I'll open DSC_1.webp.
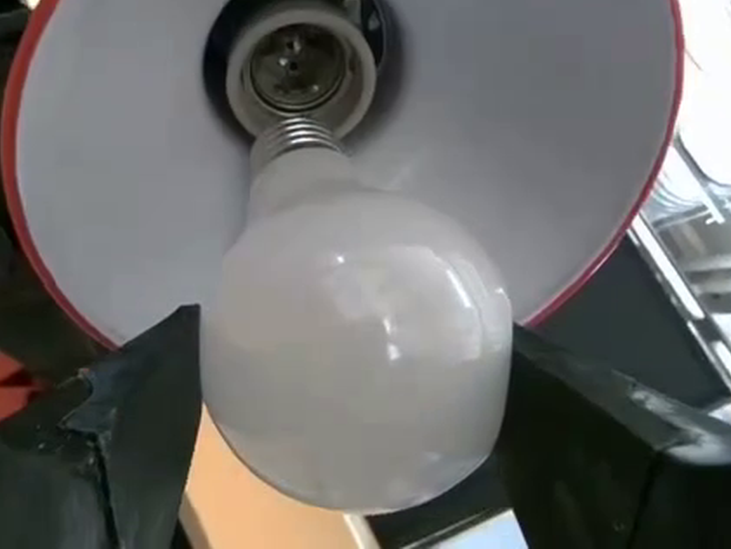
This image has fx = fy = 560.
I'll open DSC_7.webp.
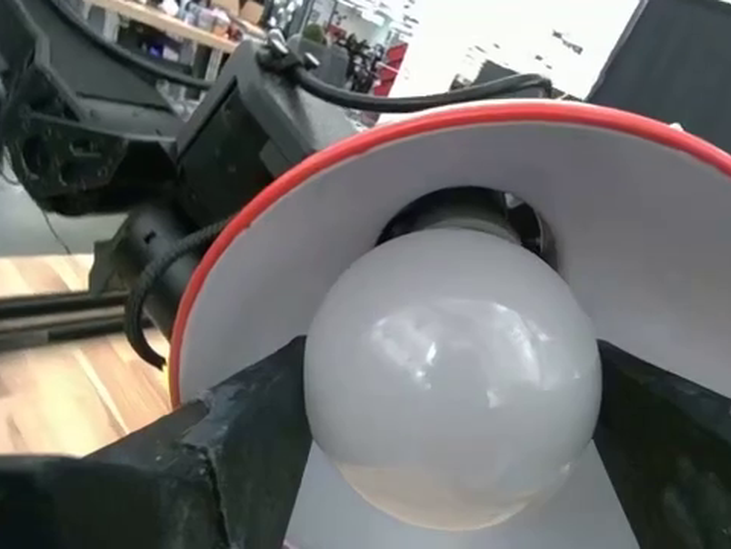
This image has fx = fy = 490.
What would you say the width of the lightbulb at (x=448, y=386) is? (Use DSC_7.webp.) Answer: The breadth of the lightbulb at (x=448, y=386) is about 55 millimeters.
